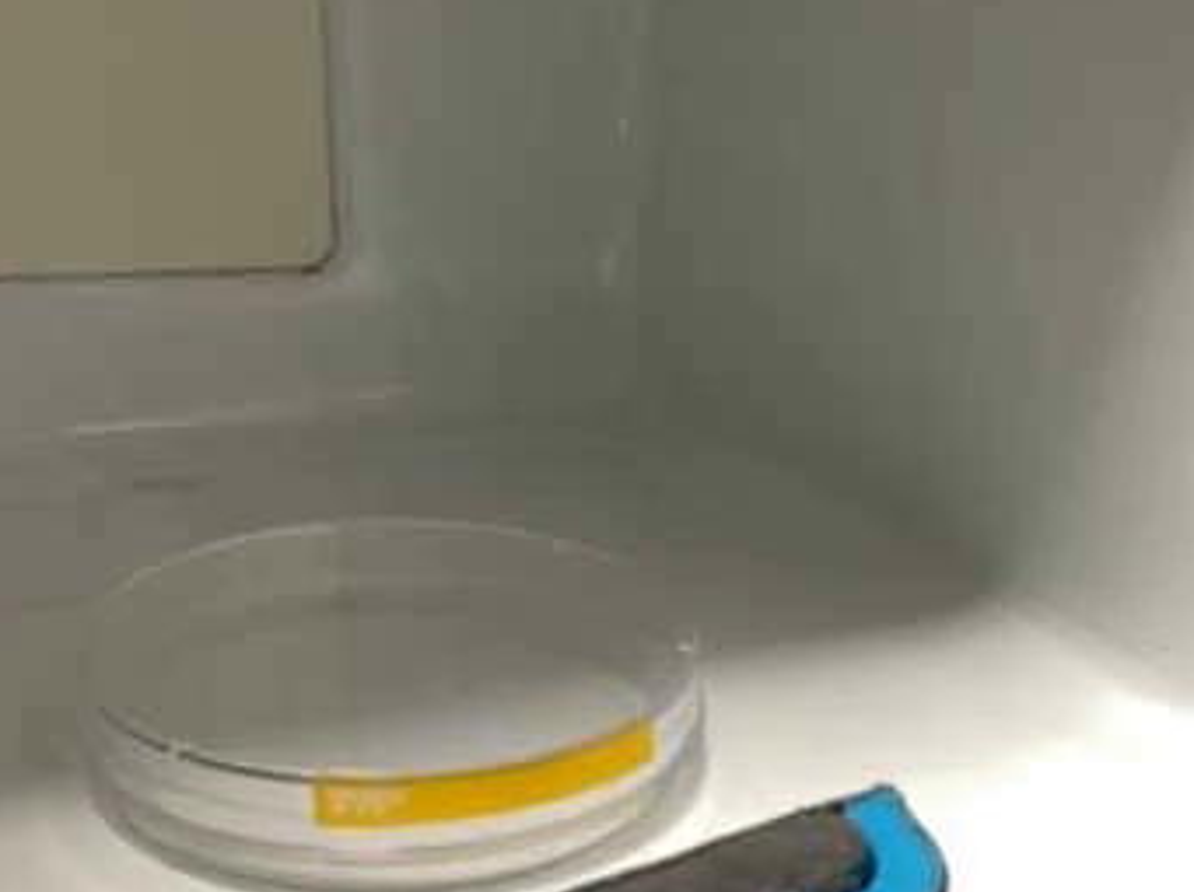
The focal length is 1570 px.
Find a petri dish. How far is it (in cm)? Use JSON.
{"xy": [330, 704], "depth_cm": 25.2}
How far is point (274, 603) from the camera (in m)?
0.276
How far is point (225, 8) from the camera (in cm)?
36.4
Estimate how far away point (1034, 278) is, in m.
0.296
